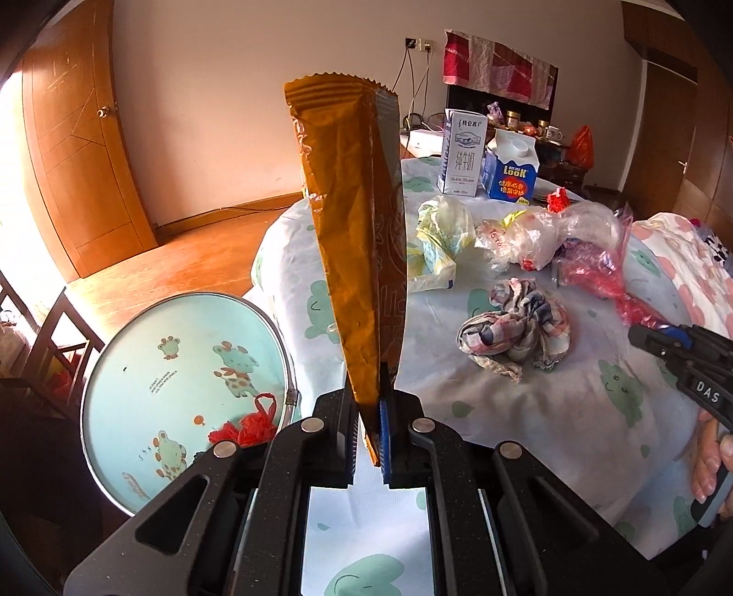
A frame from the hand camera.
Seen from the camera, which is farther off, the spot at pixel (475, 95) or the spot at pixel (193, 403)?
the spot at pixel (475, 95)
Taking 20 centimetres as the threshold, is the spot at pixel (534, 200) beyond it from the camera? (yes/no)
yes
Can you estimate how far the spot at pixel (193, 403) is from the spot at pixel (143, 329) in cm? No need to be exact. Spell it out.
thirteen centimetres
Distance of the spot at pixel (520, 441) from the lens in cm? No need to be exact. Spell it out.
fourteen centimetres
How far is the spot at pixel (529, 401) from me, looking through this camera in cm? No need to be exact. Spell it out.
sixteen centimetres
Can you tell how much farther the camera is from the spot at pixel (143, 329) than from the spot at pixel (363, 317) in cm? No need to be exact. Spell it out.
sixteen centimetres
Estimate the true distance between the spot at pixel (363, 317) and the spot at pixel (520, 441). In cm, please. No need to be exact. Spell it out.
fourteen centimetres
